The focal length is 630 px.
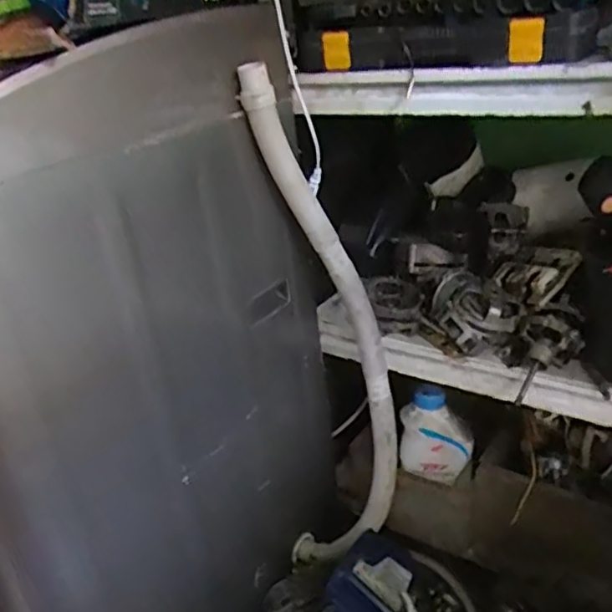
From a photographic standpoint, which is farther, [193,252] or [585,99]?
[193,252]

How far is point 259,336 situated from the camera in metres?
0.84

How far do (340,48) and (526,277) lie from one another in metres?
0.40

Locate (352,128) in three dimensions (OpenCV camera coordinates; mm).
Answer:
(75, -288, 1019)

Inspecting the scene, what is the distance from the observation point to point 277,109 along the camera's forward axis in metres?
0.76

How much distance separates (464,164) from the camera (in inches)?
40.53

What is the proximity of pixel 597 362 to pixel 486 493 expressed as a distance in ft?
0.88

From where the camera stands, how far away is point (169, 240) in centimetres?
70.5

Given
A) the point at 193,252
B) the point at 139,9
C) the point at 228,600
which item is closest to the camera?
the point at 139,9

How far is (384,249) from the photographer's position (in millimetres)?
1062

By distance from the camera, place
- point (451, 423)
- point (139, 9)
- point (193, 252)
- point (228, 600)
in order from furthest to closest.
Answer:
1. point (451, 423)
2. point (228, 600)
3. point (193, 252)
4. point (139, 9)

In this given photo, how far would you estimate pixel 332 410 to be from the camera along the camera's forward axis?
108.9cm

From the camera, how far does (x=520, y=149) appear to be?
97.8cm

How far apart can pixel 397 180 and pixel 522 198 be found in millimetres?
222

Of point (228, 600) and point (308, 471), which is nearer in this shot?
point (228, 600)

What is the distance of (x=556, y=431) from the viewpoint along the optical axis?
94.9 centimetres

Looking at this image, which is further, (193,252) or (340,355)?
(340,355)

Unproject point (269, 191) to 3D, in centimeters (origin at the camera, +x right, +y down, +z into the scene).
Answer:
(-4.6, -14.3, 78.8)

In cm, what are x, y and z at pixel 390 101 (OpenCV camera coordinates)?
(10.5, -25.3, 77.6)

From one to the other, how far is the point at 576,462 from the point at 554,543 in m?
0.12

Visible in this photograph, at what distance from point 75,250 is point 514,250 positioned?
64.0cm

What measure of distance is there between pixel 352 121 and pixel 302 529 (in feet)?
2.19

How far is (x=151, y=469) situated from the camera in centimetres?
75.3
